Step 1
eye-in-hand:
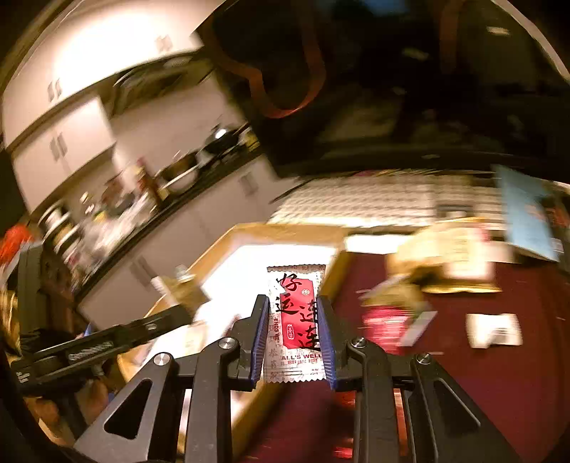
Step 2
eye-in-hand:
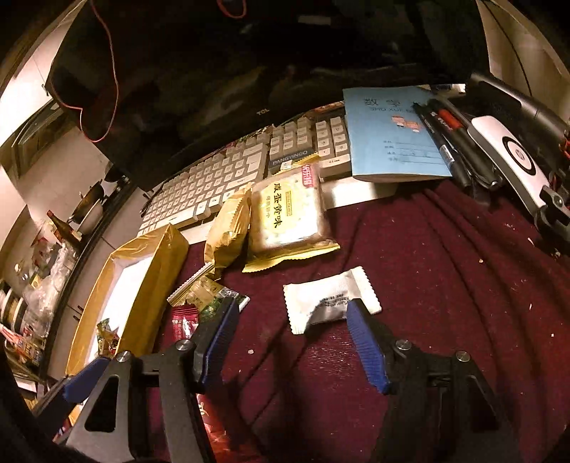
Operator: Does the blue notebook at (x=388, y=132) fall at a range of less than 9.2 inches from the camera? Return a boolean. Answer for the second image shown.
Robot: True
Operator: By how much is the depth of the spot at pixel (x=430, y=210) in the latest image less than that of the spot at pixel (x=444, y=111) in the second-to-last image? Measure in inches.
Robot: 3.1 inches
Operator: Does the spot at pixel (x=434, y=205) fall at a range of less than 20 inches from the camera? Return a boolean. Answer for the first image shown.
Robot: True
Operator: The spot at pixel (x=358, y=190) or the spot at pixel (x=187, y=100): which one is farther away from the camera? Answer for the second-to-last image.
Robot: The spot at pixel (x=187, y=100)
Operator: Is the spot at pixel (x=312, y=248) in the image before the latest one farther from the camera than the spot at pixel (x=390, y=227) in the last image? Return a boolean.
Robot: True
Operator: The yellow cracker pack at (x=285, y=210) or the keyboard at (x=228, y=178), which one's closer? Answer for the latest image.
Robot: The yellow cracker pack
